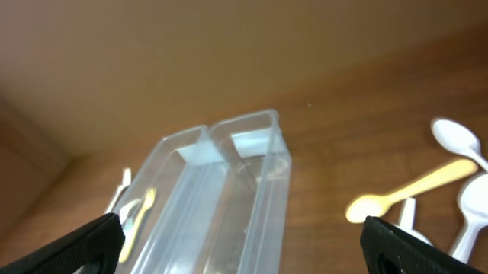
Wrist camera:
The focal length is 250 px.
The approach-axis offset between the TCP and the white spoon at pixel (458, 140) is 8 in.
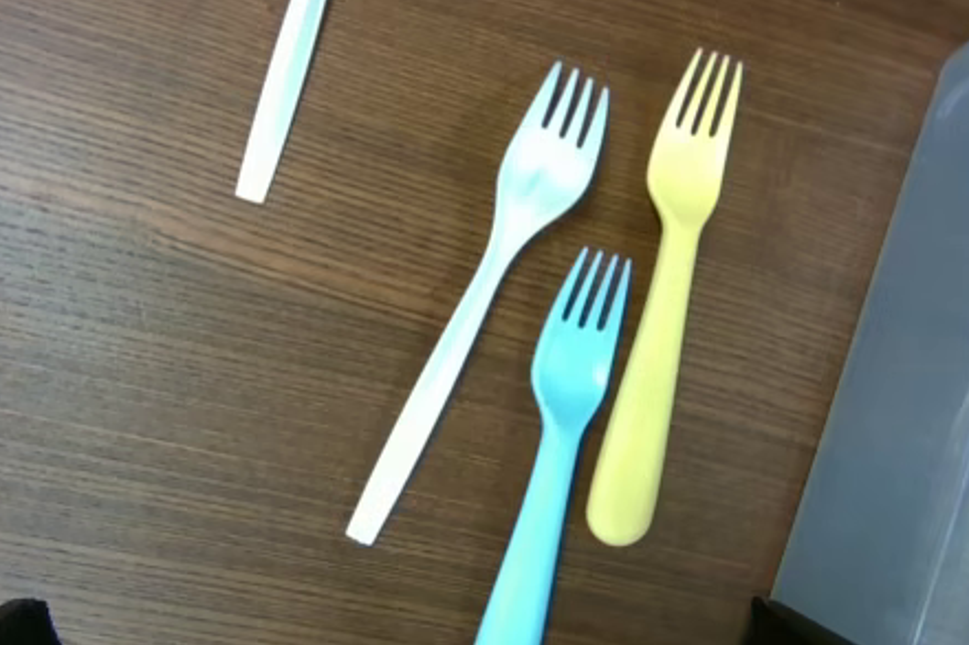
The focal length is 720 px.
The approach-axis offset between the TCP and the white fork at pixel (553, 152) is 6 in.
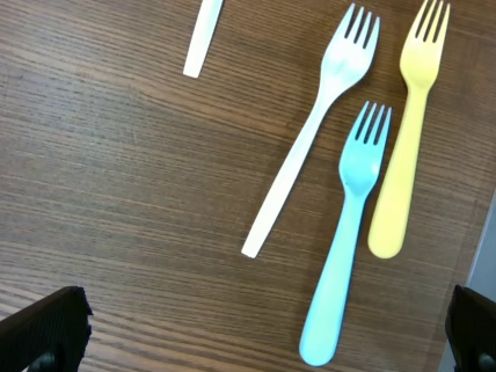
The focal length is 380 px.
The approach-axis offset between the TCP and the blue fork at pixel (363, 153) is 5 in.
